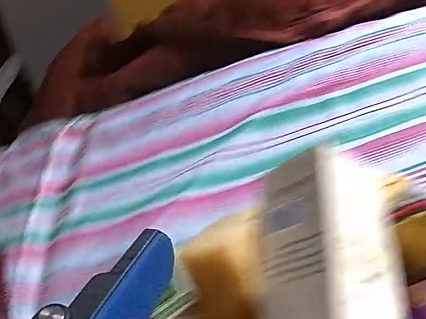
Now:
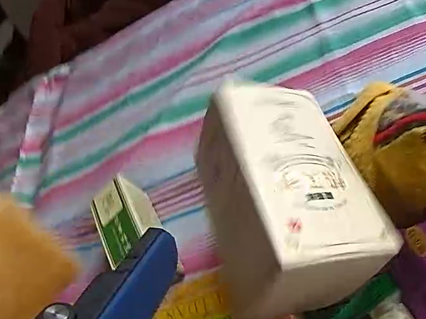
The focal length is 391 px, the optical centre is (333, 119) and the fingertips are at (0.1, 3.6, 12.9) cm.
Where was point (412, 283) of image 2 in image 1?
out of view
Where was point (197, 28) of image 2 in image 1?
[224, 107]
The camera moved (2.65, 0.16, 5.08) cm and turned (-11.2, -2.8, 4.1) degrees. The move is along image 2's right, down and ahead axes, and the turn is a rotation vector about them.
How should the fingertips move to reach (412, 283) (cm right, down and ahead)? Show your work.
In image 1: out of view, so can't triangulate
Depth by eye ~ 14.7 cm
Right of the camera ~ 3.2 cm
Down from the camera ~ 6.7 cm
Offset = (right, down, depth) - fingertips = (3.2, 6.7, 14.7) - (0.1, 3.6, 12.9) = (3.1, 3.1, 1.8) cm
Between the fingers? no
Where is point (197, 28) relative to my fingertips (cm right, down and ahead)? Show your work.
In image 1: (224, 107)
Lens distortion: too large to triangulate
Depth by eye ~ 32.7 cm
Right of the camera ~ -12.1 cm
Down from the camera ~ -8.1 cm
Offset = (right, down, depth) - fingertips = (-12.1, -8.1, 32.7) - (0.1, 3.6, 12.9) = (-12.2, -11.7, 19.8) cm
Between the fingers? no
